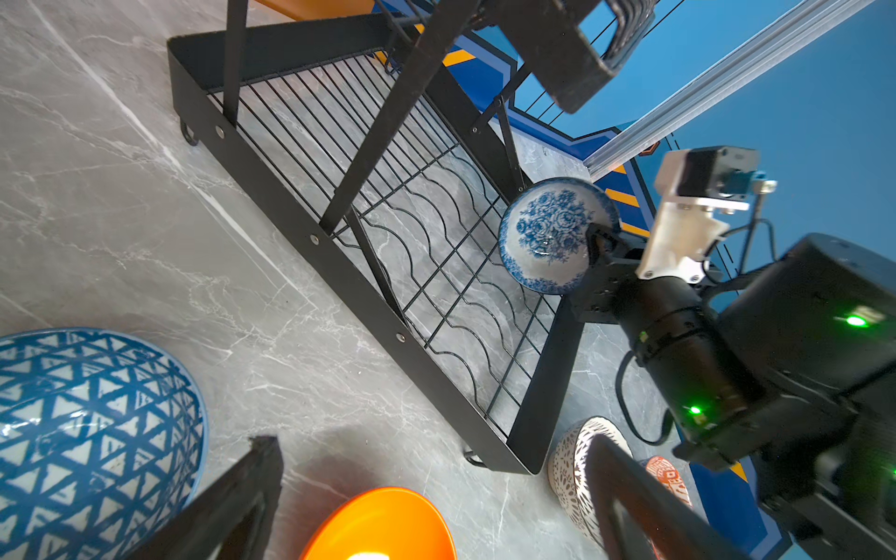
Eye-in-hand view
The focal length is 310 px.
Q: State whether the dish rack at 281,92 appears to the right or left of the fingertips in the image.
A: Left.
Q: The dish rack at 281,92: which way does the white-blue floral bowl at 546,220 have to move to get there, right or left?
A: Left.
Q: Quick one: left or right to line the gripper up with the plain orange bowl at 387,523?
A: Left.
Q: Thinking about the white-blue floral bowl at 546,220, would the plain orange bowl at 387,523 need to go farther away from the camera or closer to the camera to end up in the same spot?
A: Farther.
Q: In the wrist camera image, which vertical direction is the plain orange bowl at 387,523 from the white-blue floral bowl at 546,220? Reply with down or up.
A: Down.
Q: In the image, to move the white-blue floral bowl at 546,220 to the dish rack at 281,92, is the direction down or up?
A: Up.
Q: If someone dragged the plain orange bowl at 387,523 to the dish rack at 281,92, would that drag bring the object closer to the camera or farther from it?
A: Farther.
